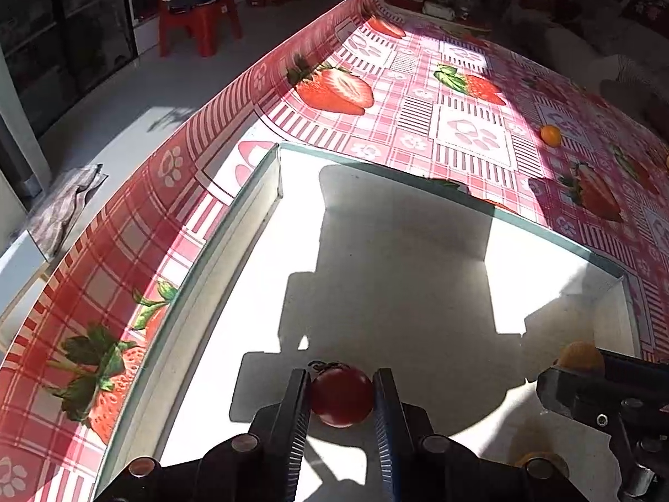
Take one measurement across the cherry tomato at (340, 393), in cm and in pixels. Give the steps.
True size ≈ 2.4 cm
Edges: (340, 362), (340, 428)
Apparent size = 428 - 362 = 66 px
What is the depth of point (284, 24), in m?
1.753
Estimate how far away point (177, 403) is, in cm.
11.7
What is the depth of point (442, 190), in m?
0.153
